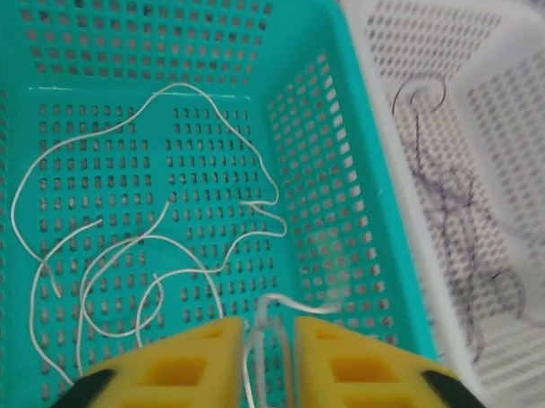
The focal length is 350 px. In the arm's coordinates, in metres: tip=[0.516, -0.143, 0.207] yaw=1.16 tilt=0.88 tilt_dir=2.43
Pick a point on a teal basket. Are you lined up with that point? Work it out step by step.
Teal basket: pixel (330, 106)
Spot straight below the gripper: (184, 340)
Offset right in the picture ≈ 0.081 m
Offset up in the picture ≈ 0.160 m
Picture right, in the arm's axes = (cos(yaw), sin(yaw)) = (cos(1.16), sin(1.16)) = (0.399, 0.917)
Picture up, in the arm's axes = (-sin(yaw), cos(yaw)) = (-0.917, 0.399)
Move = offset right * picture right + offset up * picture up = 0.081 * (0.399, 0.917) + 0.160 * (-0.917, 0.399) = (-0.114, 0.138) m
Target = tip + move = (0.516, -0.143) + (-0.114, 0.138) = (0.402, -0.005) m
Length of the move = sqrt((-0.114)^2 + 0.138^2) = 0.179 m
Lined up (within 0.02 m)? 0.179 >= 0.02, so no
